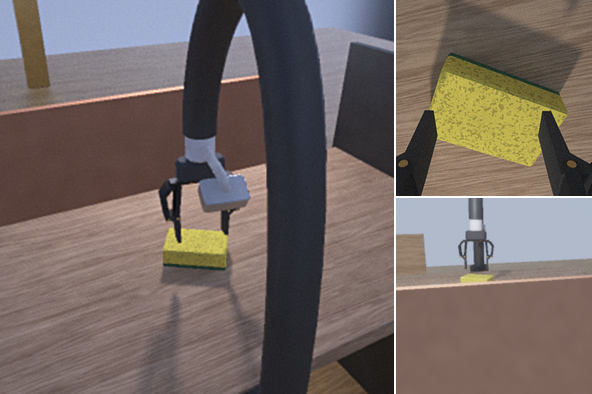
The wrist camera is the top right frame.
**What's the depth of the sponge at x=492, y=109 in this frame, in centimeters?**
Roughly 18.7 cm from the viewpoint.

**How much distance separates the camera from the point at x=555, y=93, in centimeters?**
21.1 cm or so.

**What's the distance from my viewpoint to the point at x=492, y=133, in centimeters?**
It's about 19.9 cm away.

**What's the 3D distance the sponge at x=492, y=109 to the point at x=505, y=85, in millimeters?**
My estimate is 23 mm.

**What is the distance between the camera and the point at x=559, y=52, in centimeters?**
Looks like 19.7 cm.

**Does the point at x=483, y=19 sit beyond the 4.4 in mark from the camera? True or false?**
true

